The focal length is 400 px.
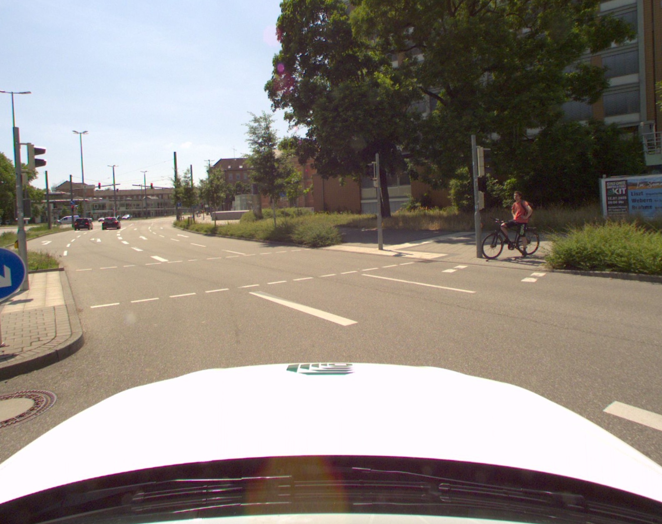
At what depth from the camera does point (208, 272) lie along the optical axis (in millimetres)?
10989

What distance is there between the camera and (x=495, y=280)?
8722mm

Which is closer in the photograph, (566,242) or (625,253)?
(625,253)

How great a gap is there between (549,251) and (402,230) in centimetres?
1205

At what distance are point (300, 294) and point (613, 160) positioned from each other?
927 inches

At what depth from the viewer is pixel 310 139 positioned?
2734cm

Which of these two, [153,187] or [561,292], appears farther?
[153,187]

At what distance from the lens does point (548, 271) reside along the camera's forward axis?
31.2 feet

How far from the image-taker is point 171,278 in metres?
10.1

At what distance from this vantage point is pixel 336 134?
65.4 feet

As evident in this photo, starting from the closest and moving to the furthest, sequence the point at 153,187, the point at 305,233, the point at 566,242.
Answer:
the point at 566,242 → the point at 305,233 → the point at 153,187

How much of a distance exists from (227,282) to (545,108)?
16.7 metres

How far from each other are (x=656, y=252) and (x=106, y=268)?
13.8 meters

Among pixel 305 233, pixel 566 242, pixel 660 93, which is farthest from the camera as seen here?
pixel 305 233

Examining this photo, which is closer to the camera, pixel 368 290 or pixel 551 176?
pixel 368 290

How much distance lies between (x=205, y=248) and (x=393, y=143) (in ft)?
37.1

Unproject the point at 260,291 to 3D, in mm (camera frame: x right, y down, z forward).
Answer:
(-1406, 549, 7949)

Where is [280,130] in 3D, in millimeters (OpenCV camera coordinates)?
(-2939, -7331, 22050)

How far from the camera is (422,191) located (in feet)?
121

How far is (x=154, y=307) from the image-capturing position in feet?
22.5

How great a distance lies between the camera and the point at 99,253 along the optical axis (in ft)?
57.2

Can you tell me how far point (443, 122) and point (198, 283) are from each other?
617 inches

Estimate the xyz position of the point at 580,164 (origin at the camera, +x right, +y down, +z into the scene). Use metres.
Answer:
(14.22, -5.57, 23.36)
